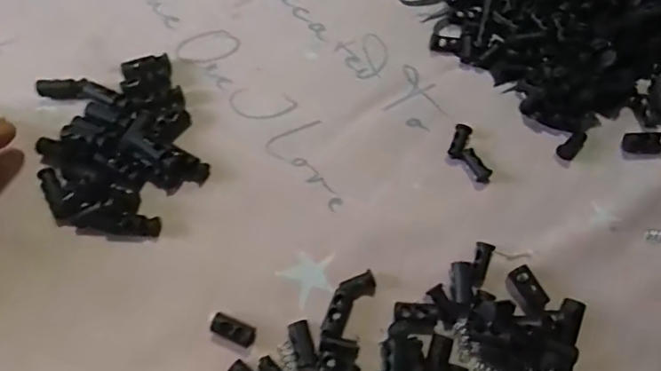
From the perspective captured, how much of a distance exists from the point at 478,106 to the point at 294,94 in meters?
0.093

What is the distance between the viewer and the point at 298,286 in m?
0.222

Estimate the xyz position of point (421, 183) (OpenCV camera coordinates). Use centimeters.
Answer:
(4.4, -0.1, 24.0)

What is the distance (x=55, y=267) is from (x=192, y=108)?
0.320ft

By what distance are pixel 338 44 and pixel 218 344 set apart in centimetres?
15.9

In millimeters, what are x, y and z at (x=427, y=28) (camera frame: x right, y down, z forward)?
(52, -84, 268)

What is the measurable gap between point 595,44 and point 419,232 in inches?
5.13

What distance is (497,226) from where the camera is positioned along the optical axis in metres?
0.230

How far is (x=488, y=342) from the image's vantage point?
0.674ft

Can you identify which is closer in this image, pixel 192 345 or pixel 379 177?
pixel 192 345

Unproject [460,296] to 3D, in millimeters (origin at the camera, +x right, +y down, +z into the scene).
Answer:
(56, 48, 216)

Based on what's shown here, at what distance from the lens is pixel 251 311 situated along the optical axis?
219 mm

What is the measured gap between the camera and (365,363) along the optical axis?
21.0 centimetres

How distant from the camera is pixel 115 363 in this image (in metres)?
0.212

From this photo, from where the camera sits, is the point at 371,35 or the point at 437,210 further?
the point at 371,35

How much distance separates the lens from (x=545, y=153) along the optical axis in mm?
243

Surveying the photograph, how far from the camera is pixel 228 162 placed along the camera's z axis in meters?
0.245

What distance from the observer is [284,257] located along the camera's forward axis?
227mm

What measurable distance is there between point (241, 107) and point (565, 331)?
181 millimetres

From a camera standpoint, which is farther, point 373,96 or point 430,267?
point 373,96

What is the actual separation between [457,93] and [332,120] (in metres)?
0.066
